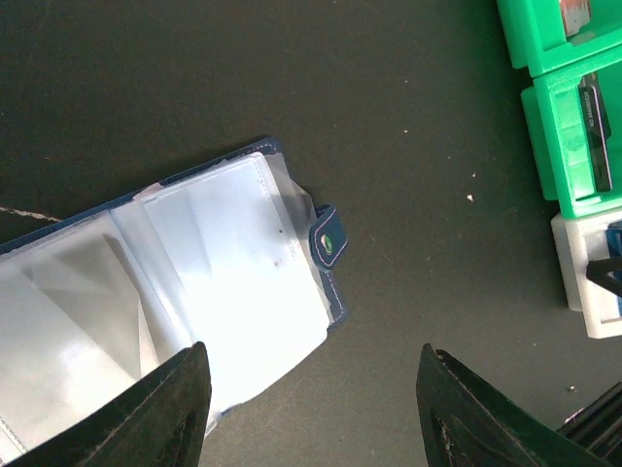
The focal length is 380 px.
| the point at (18, 174) distance from lens | 0.129 meters |
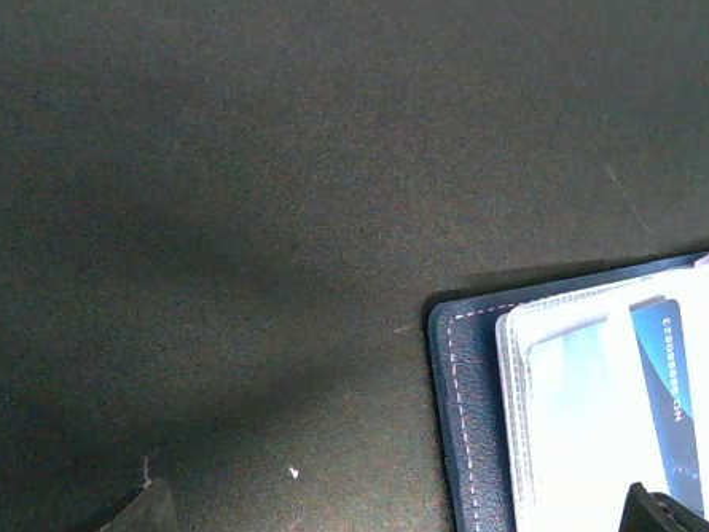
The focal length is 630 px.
| the point at (203, 290) distance from lens | 0.112 meters |
